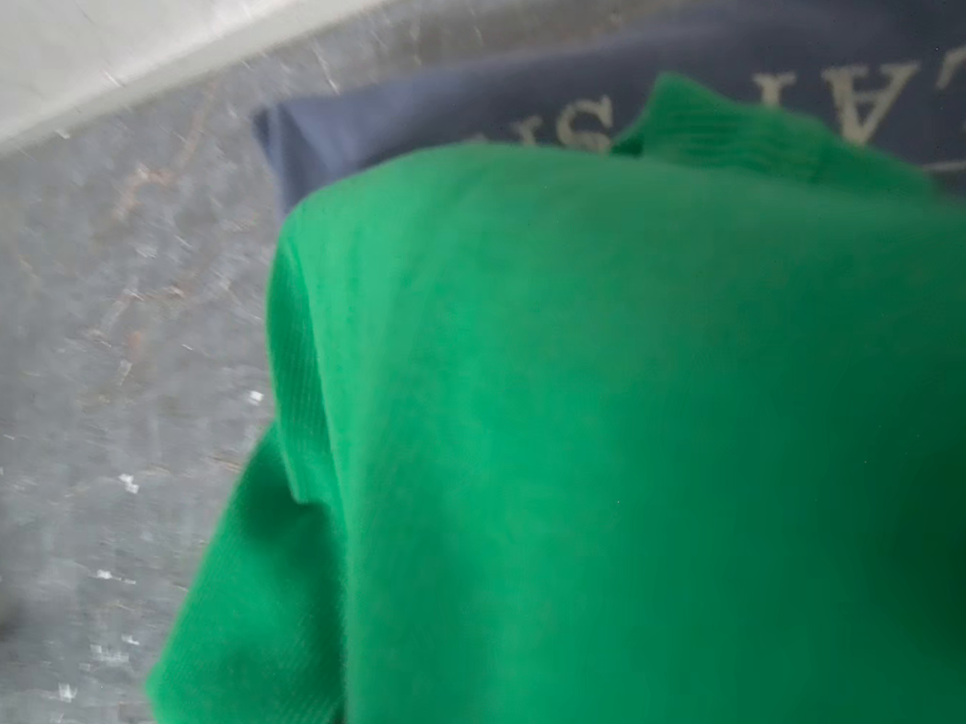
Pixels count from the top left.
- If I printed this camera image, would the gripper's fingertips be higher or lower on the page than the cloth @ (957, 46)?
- The gripper's fingertips are lower in the camera image.
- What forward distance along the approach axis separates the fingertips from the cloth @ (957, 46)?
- 2.0 inches or so.
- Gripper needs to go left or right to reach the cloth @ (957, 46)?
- It's right for the cloth @ (957, 46).
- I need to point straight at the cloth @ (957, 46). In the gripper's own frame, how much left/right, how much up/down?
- You'd move 4.0 inches to the right and 3.8 inches up.
